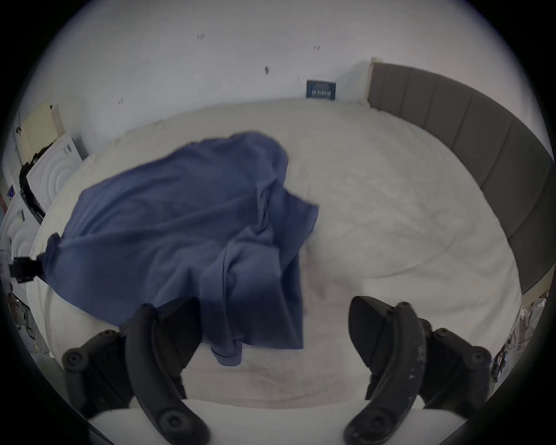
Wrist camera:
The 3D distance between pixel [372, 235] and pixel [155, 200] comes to 27 cm.
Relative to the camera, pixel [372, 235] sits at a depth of 17 cm.
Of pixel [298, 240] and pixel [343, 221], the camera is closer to pixel [298, 240].
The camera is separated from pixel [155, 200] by 17 cm.
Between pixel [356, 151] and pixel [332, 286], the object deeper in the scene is pixel [356, 151].
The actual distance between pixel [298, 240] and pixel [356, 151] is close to 27 cm.
